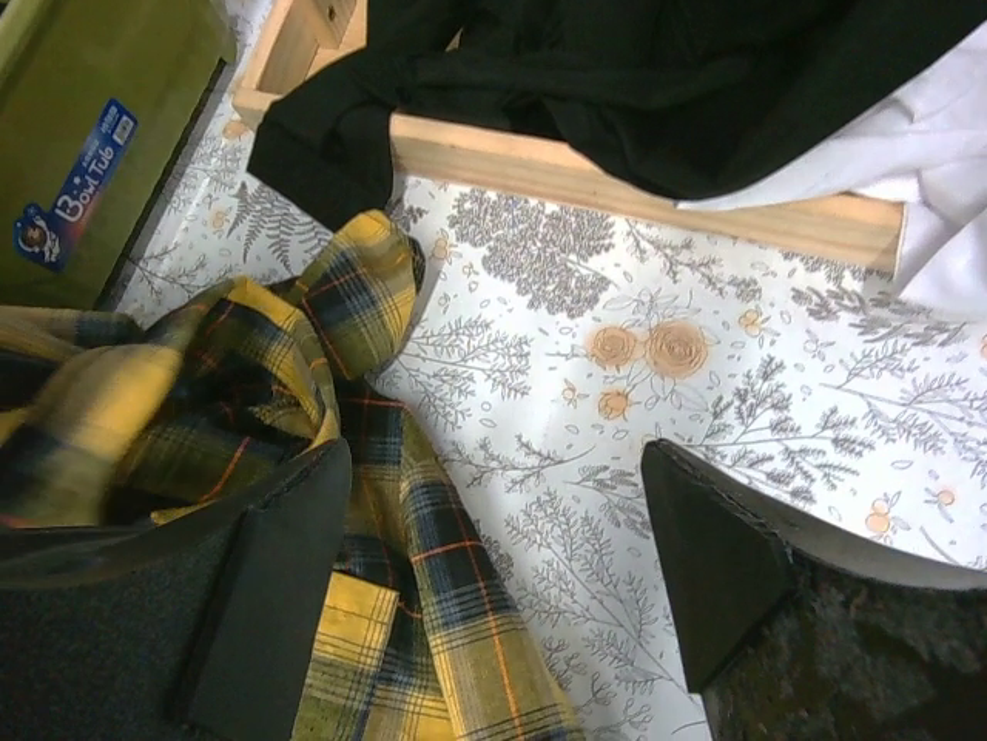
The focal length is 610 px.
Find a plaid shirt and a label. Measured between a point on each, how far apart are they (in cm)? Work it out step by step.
Plaid shirt: at (125, 420), depth ≈ 24.6 cm
Label: at (47, 235), depth ≈ 38.0 cm
Difference in the image plane ≈ 17.2 cm
Depth difference = 38.0 - 24.6 = 13.4 cm
Straight-line distance = √(difference in the image plane² + depth difference²) = √(17.2² + 13.4²) = 21.8 cm
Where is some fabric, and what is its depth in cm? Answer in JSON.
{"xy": [690, 99], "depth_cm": 37.6}
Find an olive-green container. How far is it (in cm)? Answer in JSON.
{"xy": [73, 54], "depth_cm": 35.5}
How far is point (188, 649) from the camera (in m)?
0.074
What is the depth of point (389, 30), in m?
0.422
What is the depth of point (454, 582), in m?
0.306
